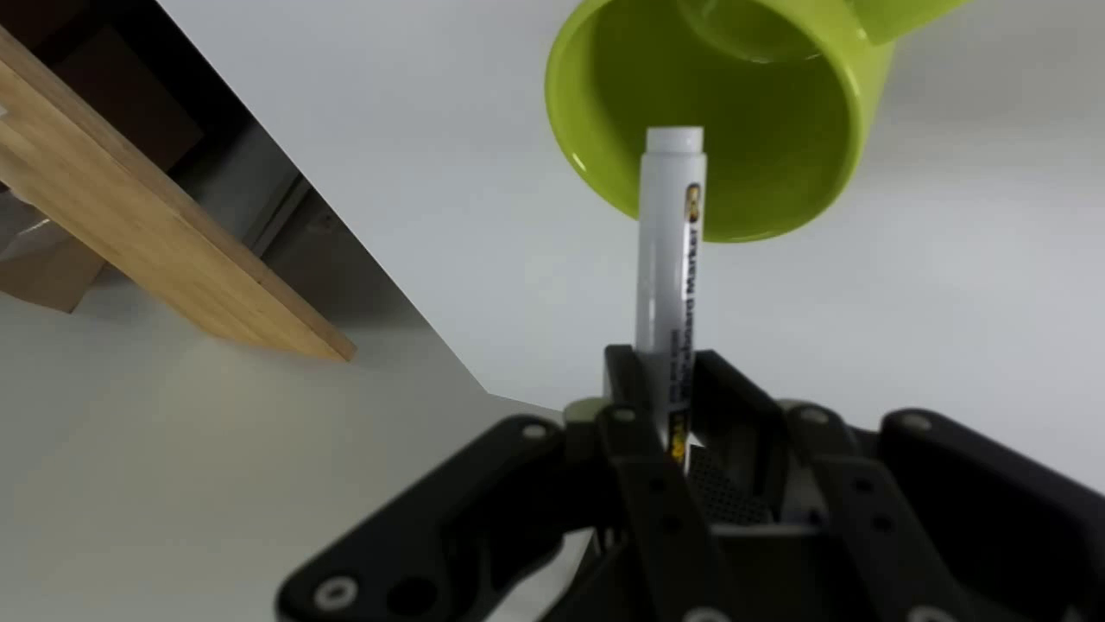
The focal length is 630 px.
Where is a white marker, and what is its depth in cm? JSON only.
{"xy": [669, 225], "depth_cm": 14.9}
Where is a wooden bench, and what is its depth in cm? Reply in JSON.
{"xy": [173, 225], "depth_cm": 88.7}
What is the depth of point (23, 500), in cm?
119.8
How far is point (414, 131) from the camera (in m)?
0.383
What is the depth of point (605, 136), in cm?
20.3
